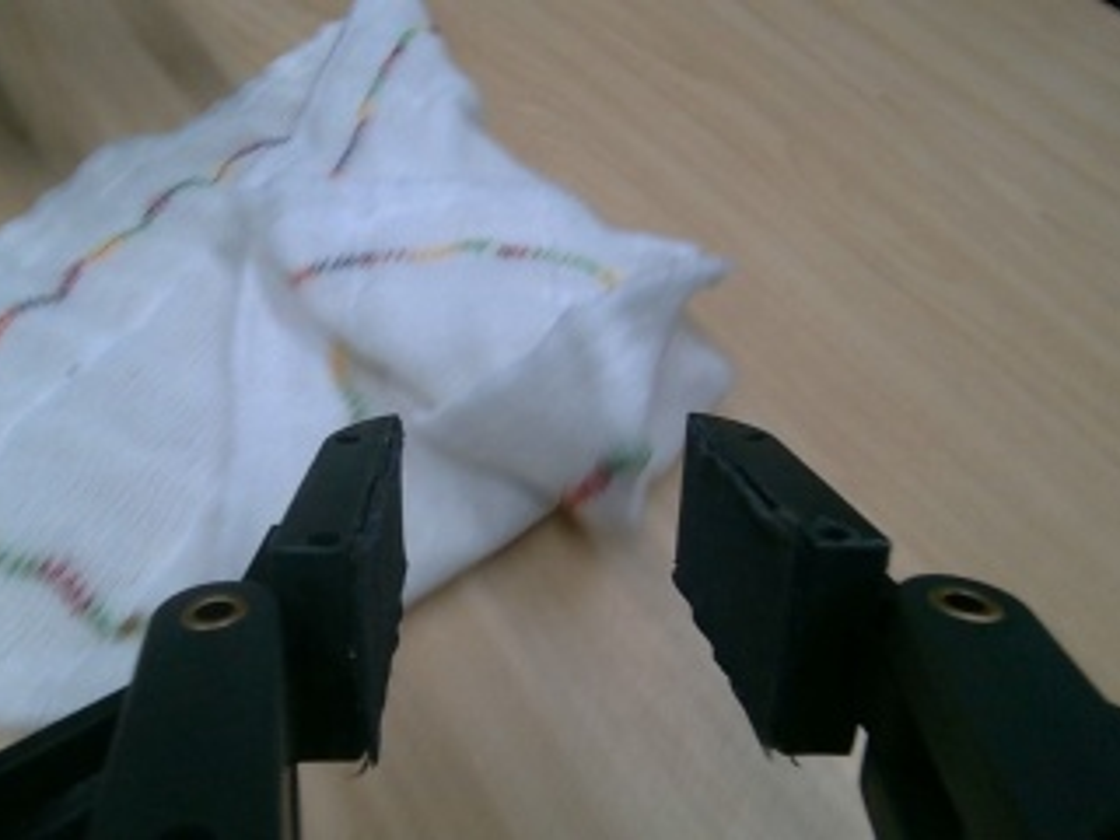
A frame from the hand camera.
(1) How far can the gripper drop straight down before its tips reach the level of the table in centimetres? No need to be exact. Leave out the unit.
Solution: 6
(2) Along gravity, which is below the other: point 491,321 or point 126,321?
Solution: point 126,321
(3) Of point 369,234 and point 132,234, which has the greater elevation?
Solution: point 369,234
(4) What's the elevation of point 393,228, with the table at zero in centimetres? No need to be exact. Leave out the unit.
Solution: 3
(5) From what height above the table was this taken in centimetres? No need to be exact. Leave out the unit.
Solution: 16
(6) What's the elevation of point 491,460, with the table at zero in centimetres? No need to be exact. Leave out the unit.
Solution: 2
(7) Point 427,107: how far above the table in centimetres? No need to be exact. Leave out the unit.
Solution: 3
